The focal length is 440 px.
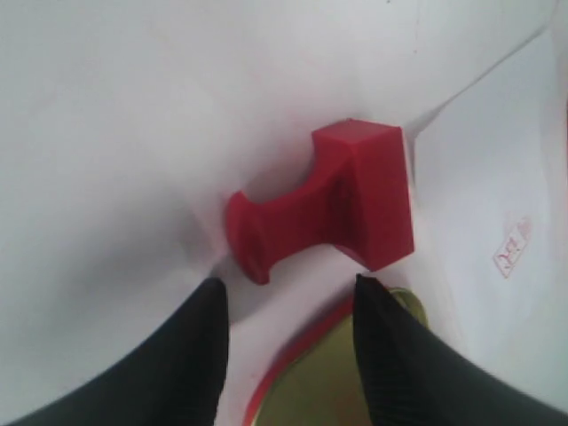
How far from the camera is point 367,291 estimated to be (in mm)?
104

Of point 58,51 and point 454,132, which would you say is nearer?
point 58,51

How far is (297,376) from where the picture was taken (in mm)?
148

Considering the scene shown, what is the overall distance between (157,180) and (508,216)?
17.0 centimetres

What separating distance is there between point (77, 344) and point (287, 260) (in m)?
0.061

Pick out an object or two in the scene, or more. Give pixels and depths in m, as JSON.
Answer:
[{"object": "open gold tin lid", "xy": [346, 374], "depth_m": 0.162}, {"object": "red stamp", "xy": [333, 200], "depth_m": 0.126}, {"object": "white paper", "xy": [497, 177], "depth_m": 0.195}]

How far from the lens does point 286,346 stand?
0.143 m

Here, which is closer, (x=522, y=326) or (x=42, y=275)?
(x=42, y=275)

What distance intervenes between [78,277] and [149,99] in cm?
4.6

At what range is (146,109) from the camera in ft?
0.348

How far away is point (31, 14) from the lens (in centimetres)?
9.0

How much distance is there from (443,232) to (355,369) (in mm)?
65

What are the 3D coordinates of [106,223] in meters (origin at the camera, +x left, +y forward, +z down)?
(0.043, 0.107, 0.007)

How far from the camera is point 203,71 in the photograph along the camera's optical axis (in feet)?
0.359

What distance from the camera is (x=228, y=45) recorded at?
11.1cm

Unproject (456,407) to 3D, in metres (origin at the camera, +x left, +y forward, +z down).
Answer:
(-0.025, 0.062, 0.030)

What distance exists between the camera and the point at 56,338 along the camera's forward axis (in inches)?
4.19

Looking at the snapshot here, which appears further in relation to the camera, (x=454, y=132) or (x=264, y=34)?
(x=454, y=132)
